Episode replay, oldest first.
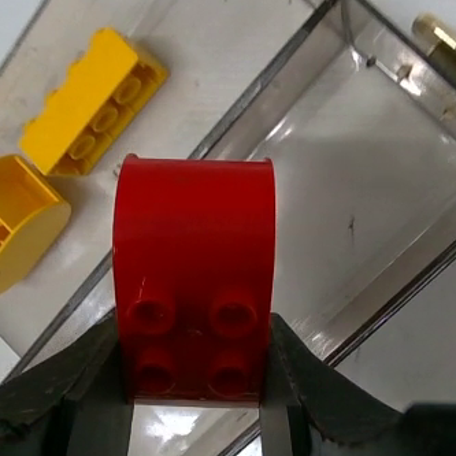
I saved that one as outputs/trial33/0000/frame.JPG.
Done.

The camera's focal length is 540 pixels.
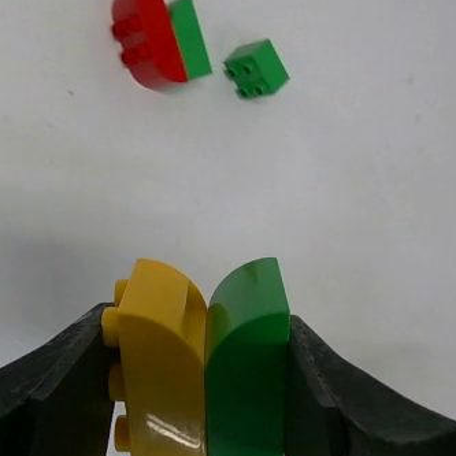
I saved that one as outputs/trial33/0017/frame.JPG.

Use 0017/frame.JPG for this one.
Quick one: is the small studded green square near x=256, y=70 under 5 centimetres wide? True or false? true
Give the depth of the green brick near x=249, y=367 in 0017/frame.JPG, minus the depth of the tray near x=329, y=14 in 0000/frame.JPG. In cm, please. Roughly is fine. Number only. -4
